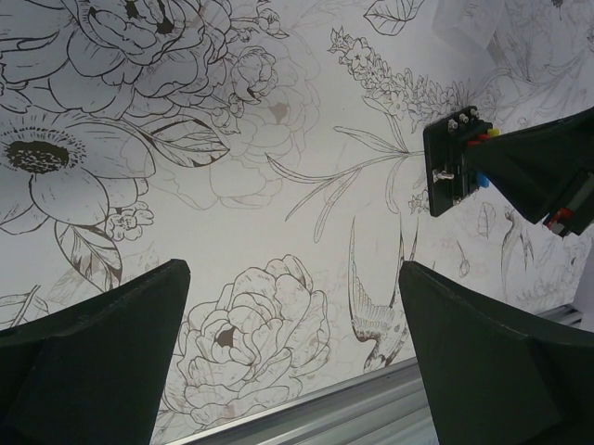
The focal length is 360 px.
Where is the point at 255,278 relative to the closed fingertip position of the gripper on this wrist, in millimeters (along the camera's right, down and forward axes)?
(-22, 20, 100)

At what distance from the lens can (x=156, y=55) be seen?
0.180 m

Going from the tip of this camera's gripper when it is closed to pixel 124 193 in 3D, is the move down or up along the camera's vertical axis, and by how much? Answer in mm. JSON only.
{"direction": "up", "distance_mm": 34}

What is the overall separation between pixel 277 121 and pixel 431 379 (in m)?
0.168

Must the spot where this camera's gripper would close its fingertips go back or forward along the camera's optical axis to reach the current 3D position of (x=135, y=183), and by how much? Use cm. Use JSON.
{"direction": "forward", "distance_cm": 4.1}

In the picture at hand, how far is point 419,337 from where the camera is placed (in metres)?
0.127

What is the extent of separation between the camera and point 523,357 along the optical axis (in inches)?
2.64

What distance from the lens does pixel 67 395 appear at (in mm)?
74

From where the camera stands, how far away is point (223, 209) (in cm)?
22.2

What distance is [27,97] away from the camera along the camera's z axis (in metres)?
0.157

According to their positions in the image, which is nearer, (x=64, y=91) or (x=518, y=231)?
(x=64, y=91)

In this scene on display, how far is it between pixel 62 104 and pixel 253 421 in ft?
0.839

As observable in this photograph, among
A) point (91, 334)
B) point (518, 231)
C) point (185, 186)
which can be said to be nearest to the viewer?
point (91, 334)

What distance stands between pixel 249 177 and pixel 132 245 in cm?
7.8

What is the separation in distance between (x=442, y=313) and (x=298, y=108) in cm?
16.6

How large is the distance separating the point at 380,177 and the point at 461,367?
0.211m

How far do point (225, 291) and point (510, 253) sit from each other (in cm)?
38.4

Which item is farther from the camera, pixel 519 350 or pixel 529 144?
pixel 529 144

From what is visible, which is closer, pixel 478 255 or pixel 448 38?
pixel 448 38

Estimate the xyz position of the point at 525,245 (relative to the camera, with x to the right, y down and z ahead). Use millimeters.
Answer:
(301, 28, 474)

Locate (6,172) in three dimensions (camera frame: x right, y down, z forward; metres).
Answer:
(-0.129, -0.023, 0.160)

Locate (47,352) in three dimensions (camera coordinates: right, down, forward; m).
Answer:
(-0.047, 0.024, 0.068)

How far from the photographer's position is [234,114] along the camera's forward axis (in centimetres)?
21.0

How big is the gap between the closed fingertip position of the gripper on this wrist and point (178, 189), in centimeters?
9.0

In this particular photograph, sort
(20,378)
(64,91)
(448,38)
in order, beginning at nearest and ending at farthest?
(20,378)
(64,91)
(448,38)

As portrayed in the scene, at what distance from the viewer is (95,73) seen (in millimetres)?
168

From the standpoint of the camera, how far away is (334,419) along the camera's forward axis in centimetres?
34.1
